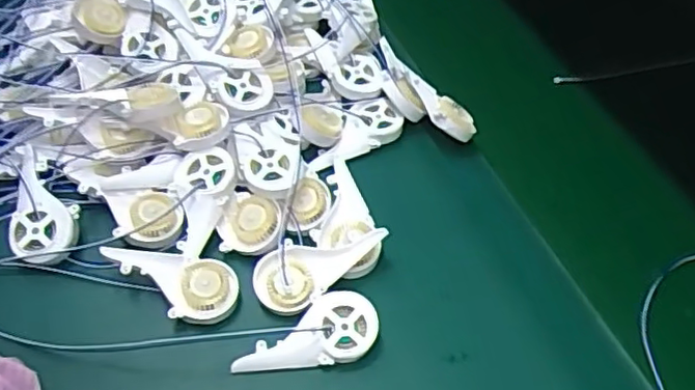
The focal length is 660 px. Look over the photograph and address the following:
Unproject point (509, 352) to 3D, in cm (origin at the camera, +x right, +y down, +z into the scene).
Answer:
(10.6, 10.3, 43.4)

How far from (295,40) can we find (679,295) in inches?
14.61

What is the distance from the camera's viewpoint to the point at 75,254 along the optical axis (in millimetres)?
462

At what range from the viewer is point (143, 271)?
1.461 ft

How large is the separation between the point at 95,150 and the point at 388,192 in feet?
0.737

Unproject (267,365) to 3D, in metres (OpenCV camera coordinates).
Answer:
(-0.051, 0.108, 0.420)

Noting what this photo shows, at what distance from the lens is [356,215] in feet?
1.573

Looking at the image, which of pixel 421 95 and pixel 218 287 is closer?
pixel 218 287

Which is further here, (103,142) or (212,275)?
(103,142)

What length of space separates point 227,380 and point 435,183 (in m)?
0.220

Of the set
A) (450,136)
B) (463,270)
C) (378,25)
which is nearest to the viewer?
(463,270)

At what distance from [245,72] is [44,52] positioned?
0.176m

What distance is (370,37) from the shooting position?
1.923ft

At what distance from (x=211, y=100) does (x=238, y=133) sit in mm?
39

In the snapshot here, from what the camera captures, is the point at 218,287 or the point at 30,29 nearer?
the point at 218,287

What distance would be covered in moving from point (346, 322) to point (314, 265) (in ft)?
0.162

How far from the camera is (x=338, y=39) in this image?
561mm

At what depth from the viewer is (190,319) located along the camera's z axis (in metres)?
0.436

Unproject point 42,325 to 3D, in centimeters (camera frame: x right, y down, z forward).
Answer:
(-19.9, 8.5, 43.3)

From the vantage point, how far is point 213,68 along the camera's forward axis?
513 mm

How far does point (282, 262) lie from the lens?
1.490ft

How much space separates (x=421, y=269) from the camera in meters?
0.475

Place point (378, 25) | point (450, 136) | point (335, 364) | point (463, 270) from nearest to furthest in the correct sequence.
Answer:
point (335, 364)
point (463, 270)
point (450, 136)
point (378, 25)
